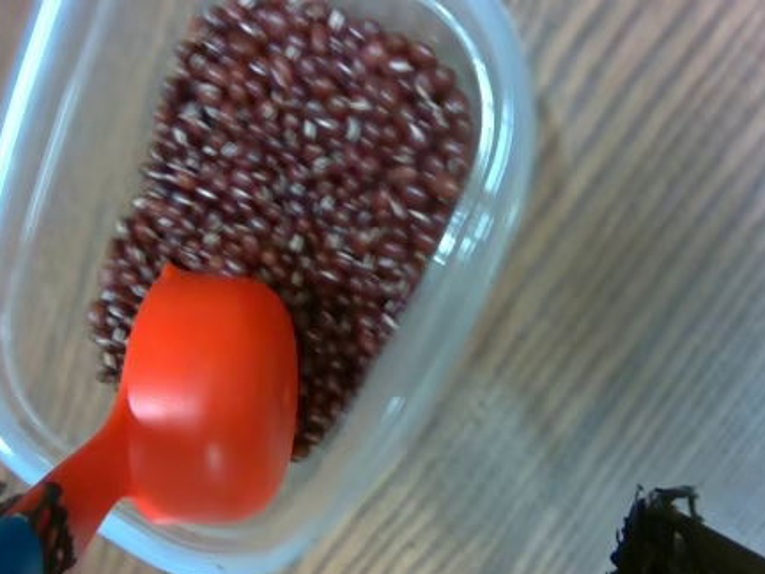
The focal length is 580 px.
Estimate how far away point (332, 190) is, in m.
0.16
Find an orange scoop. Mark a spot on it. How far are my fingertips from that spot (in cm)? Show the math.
Where the fingertips would meet: pixel (344, 527), depth: about 9.5 cm
Orange scoop: pixel (186, 452), depth: about 13.4 cm
Forward = object depth - fingertip depth = 13.4 - 9.5 = 3.9 cm
Right of the fingertips: about -3.7 cm
Down from the fingertips: about -0.3 cm
Distance = sqrt(forward^2 + right^2 + down^2) = sqrt(3.9^2 + (-3.7)^2 + (-0.3)^2) = 5.4 cm
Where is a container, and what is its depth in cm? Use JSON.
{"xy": [73, 133], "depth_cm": 14.6}
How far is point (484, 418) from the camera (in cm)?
19.4
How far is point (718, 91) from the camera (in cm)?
16.2
